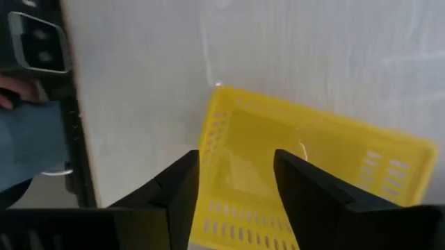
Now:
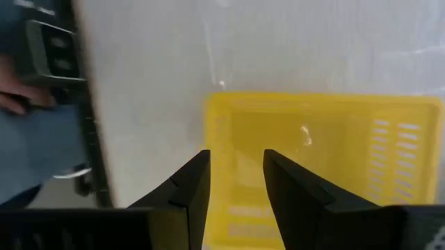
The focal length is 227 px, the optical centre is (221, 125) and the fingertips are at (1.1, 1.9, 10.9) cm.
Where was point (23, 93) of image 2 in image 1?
[10, 86]
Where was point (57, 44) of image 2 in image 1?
[40, 36]
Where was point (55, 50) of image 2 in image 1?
[40, 42]
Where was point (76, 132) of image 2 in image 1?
[60, 128]
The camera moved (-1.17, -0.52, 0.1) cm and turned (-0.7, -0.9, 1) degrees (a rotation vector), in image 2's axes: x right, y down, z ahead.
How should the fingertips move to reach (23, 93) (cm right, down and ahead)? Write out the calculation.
In image 1: (10, 86)
Lens distortion: small
With the camera's turn undone = (10, 86) rotated by (0.7, 0.9, -1) degrees = (15, 87)
Parallax in x = 15 − 23 = -8 px, too small to triangulate
Depth by eye ≈ 18.6 cm
Right of the camera ≈ -16.4 cm
Down from the camera ≈ -2.6 cm
Offset = (right, down, depth) − fingertips = (-16.4, -2.6, 18.6) − (1.1, 1.9, 10.9) = (-17.5, -4.5, 7.7) cm
Between the fingers? no
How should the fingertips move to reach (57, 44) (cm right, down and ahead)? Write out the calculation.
In image 1: (40, 36)
Lens distortion: small
With the camera's turn undone = (40, 36) rotated by (0.7, 0.9, -1) degrees = (43, 37)
Parallax in x = 43 − 57 = -14 px
Pixels from centre = 43 − 221 = -178 px
Depth = (focal length × move right − pixels from centre × move ahead) / parallax = (227 × (-1.17) − (-178) × 0.1) / (-14) = (-265.59 − (-17.8)) / (-14) = -247.79 / (-14) = 17.7 cm
Right of the camera ≈ -13.0 cm
Down from the camera ≈ -6.4 cm
Offset = (right, down, depth) − fingertips = (-13.0, -6.4, 17.7) − (1.1, 1.9, 10.9) = (-14.1, -8.3, 6.8) cm
Between the fingers? no
